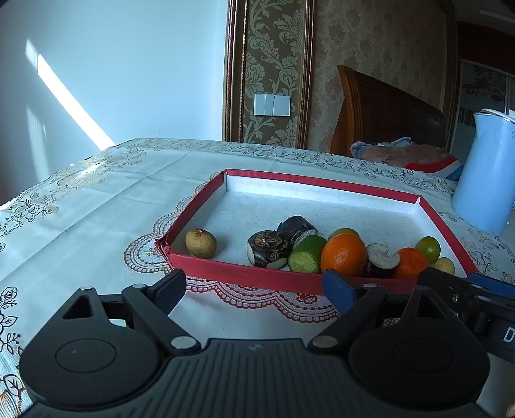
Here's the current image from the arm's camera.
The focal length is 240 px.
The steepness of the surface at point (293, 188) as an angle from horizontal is 78 deg.
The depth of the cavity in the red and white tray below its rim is 3.1 centimetres.
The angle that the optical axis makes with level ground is 29 deg.
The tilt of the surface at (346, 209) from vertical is 87 deg.
